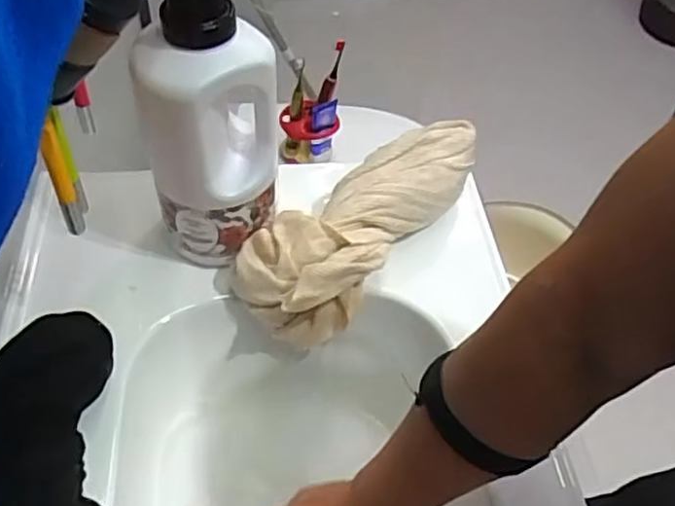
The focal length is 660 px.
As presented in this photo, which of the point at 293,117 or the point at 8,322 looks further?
the point at 293,117

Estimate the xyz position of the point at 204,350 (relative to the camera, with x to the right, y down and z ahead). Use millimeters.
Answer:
(-137, 100, 684)

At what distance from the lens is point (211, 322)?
67.7cm

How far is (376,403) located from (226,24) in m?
0.41

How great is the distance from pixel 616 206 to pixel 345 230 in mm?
319

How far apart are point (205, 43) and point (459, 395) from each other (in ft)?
1.08

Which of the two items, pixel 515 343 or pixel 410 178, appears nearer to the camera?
pixel 515 343

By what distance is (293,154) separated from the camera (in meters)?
1.36

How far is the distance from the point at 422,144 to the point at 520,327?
349 millimetres

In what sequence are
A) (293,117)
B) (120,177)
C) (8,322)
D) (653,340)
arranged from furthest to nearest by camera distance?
(293,117) → (120,177) → (8,322) → (653,340)

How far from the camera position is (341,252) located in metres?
0.63

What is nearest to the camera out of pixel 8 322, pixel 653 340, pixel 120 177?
pixel 653 340

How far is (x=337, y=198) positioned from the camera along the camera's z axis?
676 mm

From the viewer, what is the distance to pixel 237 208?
0.62 meters

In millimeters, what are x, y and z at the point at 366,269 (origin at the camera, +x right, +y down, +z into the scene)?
(27, 15, 633)

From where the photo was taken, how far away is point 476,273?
27.71 inches

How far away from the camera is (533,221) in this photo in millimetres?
1306

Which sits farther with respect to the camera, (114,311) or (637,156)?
(114,311)

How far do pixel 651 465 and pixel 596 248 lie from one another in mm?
384

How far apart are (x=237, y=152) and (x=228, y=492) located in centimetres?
32.1

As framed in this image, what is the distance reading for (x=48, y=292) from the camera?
635mm

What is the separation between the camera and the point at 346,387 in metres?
0.71

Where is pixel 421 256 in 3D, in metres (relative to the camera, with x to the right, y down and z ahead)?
(0.089, 0.003, 0.703)
